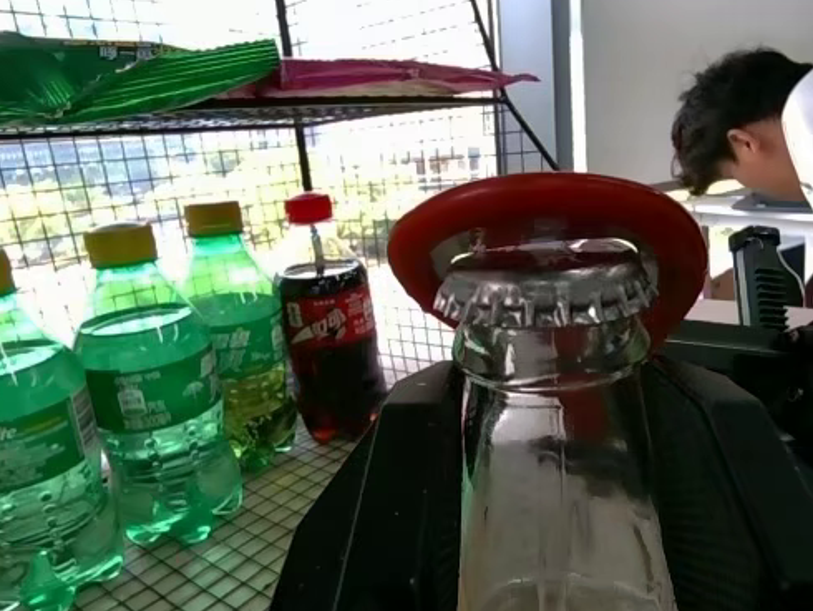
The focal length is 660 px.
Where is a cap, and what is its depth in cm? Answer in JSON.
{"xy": [120, 243], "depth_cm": 30.2}
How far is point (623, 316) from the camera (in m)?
0.082
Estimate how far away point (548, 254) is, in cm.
8.4
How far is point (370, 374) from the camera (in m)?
0.448
